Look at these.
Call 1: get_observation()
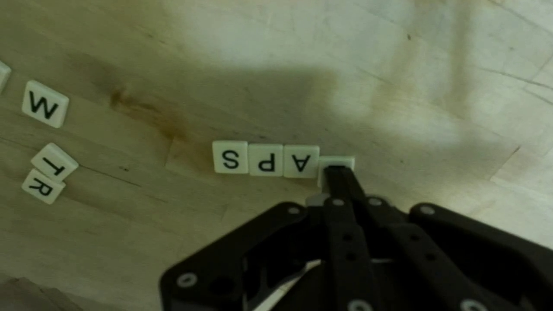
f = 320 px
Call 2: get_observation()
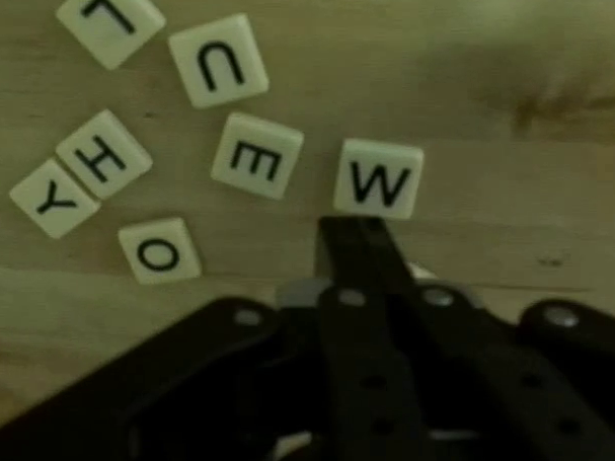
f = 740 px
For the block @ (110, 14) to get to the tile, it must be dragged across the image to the right.
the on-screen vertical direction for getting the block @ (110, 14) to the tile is down
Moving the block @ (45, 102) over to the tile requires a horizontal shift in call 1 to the right.
